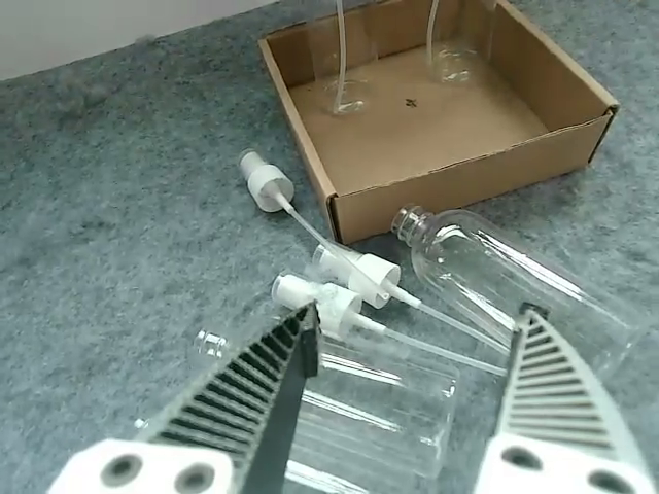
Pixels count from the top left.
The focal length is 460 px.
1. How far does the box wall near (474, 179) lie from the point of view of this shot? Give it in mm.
237
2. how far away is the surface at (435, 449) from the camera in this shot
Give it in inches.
7.5
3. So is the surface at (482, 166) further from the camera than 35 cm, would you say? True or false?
false
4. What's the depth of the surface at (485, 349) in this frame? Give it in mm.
212
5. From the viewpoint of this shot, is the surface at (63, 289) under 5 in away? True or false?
false
